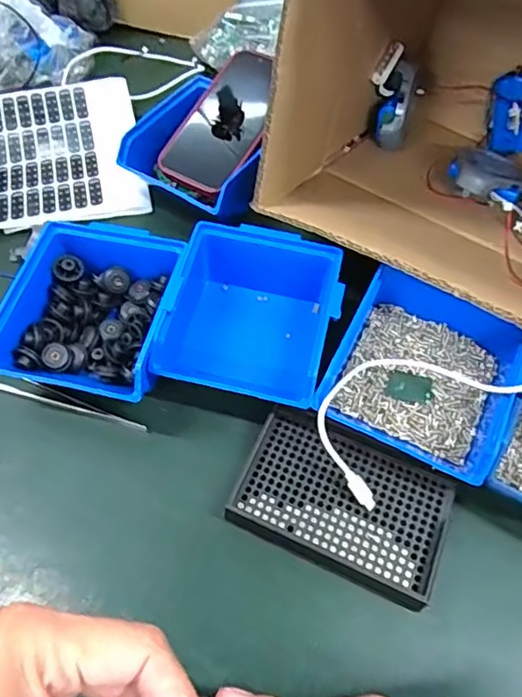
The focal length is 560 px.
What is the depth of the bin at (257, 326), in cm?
42.6
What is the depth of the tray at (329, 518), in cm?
37.6
